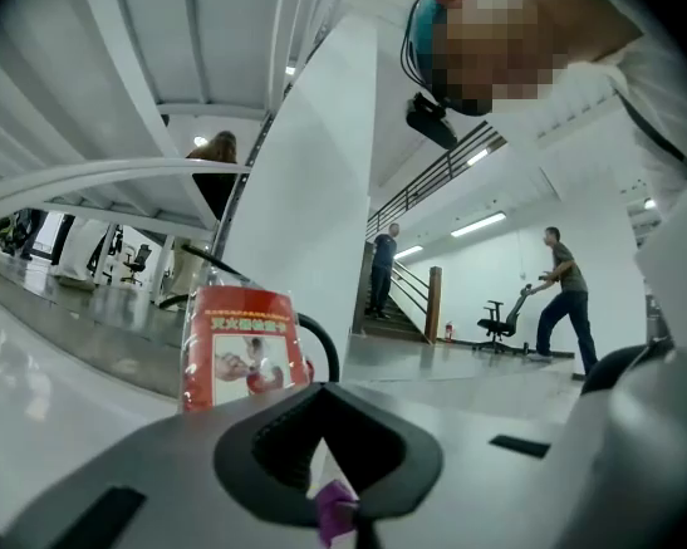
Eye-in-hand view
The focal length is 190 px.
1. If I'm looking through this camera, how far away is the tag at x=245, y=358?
108 millimeters
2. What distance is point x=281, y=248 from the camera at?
276 millimeters
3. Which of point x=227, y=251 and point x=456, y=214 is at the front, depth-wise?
point x=227, y=251
